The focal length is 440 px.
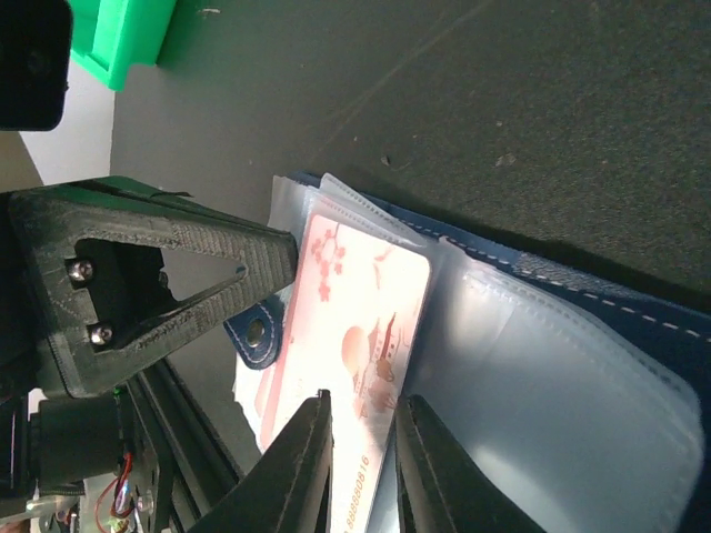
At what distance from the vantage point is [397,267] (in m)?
0.101

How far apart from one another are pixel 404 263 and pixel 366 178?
4.1 cm

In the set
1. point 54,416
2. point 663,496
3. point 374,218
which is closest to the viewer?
point 663,496

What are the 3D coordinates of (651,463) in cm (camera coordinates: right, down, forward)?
(4.8, 3.1, 6.8)

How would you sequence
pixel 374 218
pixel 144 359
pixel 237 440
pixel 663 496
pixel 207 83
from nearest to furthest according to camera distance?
pixel 663 496
pixel 374 218
pixel 144 359
pixel 237 440
pixel 207 83

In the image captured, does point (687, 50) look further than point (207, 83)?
No

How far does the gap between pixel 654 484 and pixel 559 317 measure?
29mm

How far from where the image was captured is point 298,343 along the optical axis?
0.136 m

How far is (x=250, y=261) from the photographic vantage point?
0.450 ft

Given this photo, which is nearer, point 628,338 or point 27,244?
point 628,338

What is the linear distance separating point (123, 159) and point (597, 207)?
470 millimetres

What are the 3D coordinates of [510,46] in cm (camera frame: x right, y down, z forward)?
(3.4, -4.7, 9.2)

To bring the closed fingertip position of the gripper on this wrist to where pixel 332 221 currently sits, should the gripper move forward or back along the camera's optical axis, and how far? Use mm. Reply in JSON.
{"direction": "forward", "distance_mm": 28}

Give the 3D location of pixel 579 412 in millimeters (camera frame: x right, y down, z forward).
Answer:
(41, 26, 77)

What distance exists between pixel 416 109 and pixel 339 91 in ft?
0.125

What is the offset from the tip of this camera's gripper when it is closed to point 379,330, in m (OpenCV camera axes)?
(0.004, -0.018, 0.010)

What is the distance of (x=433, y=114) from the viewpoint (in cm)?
10.9

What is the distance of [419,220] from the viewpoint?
0.363 ft

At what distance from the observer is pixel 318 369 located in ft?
0.416

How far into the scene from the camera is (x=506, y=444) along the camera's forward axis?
3.44 inches

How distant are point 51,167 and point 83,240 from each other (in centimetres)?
51.3

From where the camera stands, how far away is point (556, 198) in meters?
0.084

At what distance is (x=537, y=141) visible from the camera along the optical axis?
0.285ft

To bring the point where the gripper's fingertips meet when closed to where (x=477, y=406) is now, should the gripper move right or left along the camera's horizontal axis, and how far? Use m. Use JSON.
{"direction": "right", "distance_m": 0.024}

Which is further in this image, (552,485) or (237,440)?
(237,440)

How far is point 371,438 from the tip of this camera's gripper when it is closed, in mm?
14

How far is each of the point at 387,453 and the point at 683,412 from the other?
0.061 meters
